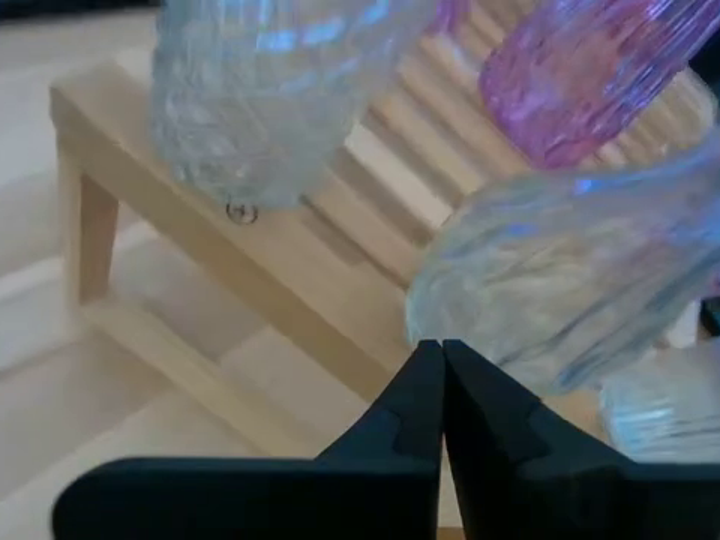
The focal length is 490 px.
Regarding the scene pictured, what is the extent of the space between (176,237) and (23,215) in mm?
183

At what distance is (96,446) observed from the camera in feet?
0.808

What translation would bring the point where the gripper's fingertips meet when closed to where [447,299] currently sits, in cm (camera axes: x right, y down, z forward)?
(0.8, -1.2, 3.3)

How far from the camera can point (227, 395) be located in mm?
284

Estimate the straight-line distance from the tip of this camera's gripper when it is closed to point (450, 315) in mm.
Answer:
34

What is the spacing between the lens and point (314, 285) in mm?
142

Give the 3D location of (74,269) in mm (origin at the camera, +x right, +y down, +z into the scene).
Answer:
(-128, 0, 226)

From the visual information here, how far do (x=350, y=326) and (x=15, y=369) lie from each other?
0.195m

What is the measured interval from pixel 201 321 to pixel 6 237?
10.7 centimetres

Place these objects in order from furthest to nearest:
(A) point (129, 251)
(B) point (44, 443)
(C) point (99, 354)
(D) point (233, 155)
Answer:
(A) point (129, 251)
(C) point (99, 354)
(B) point (44, 443)
(D) point (233, 155)

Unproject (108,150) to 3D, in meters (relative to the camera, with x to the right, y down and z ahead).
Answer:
(-0.068, -0.032, 0.136)

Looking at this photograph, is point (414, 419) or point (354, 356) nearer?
point (414, 419)

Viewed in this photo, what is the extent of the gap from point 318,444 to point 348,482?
10.98 inches

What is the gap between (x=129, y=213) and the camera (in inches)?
11.82

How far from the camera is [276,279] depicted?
0.137 metres

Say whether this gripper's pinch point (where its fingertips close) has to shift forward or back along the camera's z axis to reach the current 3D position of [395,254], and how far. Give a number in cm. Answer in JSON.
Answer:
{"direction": "forward", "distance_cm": 5.1}

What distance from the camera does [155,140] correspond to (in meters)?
0.135

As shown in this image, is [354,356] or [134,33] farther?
[134,33]

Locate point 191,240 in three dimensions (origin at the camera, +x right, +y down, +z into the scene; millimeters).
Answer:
(-48, -8, 142)

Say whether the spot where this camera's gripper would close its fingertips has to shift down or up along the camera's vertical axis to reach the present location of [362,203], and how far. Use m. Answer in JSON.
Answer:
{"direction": "up", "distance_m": 0.043}

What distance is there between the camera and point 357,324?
5.69 inches

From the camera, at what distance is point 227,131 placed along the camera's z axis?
129mm

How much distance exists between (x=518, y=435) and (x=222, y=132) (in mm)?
105

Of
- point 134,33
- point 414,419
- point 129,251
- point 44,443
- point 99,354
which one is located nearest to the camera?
point 414,419

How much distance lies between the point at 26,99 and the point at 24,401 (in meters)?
0.177

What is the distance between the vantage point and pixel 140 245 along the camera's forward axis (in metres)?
0.295

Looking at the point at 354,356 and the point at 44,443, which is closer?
the point at 354,356
